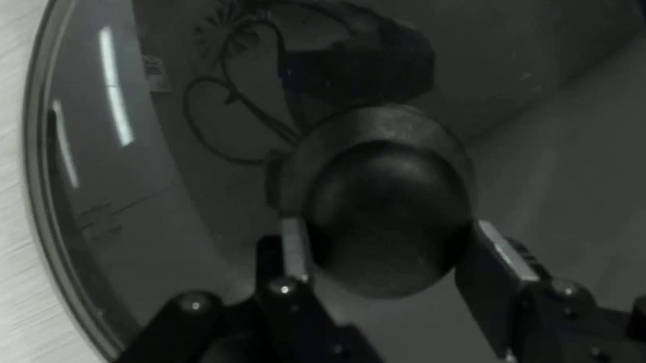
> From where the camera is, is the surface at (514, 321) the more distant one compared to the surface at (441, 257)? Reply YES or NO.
NO
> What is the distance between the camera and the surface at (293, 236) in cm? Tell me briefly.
Estimated at 15.3 centimetres.
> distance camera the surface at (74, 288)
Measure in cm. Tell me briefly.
Its depth is about 23.2 centimetres.
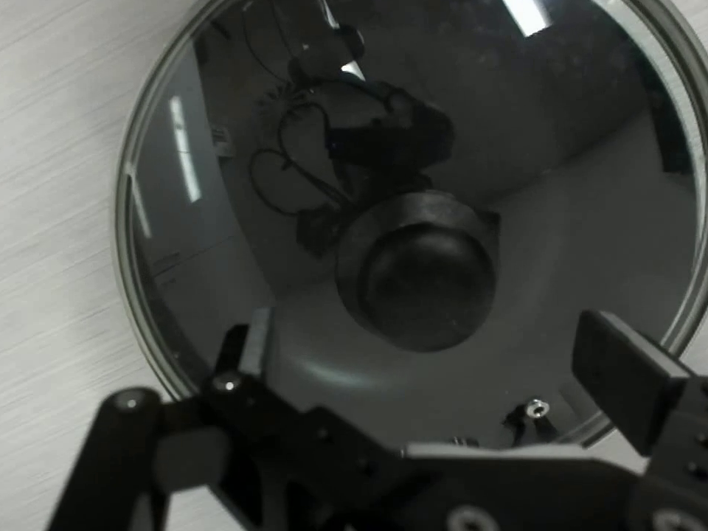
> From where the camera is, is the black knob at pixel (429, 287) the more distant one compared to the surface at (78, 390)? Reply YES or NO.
NO
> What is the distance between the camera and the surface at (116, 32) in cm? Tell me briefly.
Estimated at 31.3 centimetres.
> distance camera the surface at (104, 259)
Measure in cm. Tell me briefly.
Its depth is about 35.0 centimetres.
